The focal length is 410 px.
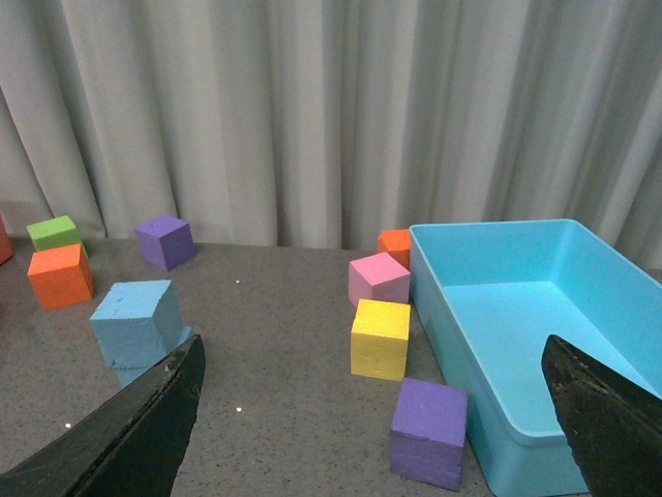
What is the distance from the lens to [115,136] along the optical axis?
60.2 cm

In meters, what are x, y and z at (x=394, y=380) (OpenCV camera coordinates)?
(0.068, 0.138, 0.447)

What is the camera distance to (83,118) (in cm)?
62.7

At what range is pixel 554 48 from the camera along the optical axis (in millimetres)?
579

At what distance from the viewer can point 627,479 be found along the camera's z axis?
0.075 metres

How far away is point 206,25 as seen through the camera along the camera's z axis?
0.527m

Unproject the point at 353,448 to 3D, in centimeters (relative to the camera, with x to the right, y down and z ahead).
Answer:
(2.0, 18.0, 37.8)

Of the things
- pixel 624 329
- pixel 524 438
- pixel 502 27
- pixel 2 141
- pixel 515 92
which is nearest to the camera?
pixel 524 438

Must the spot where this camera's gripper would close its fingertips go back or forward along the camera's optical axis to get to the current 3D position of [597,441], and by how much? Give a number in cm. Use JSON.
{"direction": "back", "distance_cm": 1.9}

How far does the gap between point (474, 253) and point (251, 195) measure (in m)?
0.352

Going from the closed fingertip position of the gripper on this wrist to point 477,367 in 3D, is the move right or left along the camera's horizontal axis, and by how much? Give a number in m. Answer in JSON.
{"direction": "right", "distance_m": 0.112}

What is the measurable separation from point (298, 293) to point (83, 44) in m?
0.435

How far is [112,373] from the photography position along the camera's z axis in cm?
45.9

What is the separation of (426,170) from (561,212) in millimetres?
224

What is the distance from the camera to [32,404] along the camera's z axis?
0.423 metres

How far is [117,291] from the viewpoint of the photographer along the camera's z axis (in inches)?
15.62

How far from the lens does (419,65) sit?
57.1 centimetres

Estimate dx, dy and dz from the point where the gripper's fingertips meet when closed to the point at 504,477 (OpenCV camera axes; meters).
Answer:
(0.128, 0.154, 0.221)

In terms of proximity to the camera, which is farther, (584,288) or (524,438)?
(584,288)

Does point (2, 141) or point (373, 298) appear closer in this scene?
point (373, 298)

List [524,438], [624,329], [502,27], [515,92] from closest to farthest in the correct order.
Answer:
1. [524,438]
2. [624,329]
3. [502,27]
4. [515,92]

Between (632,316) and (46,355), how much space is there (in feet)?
2.237

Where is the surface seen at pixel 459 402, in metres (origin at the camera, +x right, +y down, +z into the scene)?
(0.109, 0.126, 0.348)

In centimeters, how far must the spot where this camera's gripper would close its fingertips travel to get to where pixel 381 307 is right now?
36.1

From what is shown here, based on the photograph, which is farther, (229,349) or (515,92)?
(515,92)

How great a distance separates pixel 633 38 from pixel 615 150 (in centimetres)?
15.3

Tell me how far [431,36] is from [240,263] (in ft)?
1.431
